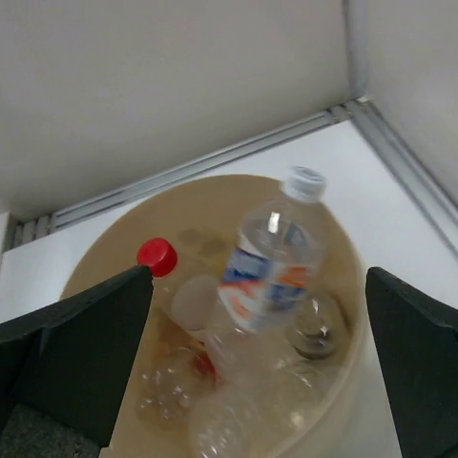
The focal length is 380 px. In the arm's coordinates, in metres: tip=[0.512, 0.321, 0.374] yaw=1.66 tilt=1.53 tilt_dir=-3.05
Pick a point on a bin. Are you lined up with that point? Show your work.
Bin: at (208, 202)
Spot straight below the gripper: (316, 429)
Error right in the picture ≈ -0.074 m
Error up in the picture ≈ 0.151 m
Picture right, in the arm's axes = (cos(yaw), sin(yaw)) = (cos(1.66), sin(1.66)) = (-0.089, 0.996)
Picture up, in the arm's axes = (-sin(yaw), cos(yaw)) = (-0.996, -0.089)
Move = error right × picture right + error up × picture up = -0.074 × (-0.089, 0.996) + 0.151 × (-0.996, -0.089) = (-0.144, -0.087) m
New position = tip + move = (0.512, 0.321) + (-0.144, -0.087) = (0.368, 0.234) m
Length of the move = √((-0.144)² + (-0.087)²) = 0.168 m
Lined up (within 0.02 m)? 0.168 ≥ 0.02, so no
